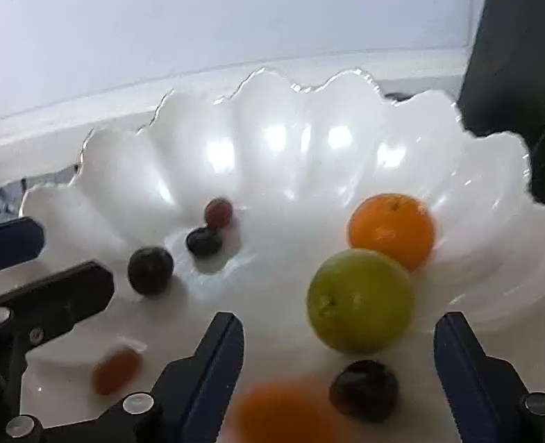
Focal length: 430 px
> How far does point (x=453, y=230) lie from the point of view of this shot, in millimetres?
It's about 217 millimetres away.
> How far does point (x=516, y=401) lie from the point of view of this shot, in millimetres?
It's about 73 millimetres away.
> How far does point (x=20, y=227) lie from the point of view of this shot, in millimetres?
It's about 164 millimetres away.
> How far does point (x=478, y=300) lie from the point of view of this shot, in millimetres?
It's about 182 millimetres away.
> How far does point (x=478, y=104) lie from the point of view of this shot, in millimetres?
It's about 264 millimetres away.
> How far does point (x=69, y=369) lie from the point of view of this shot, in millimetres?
It's about 189 millimetres away.
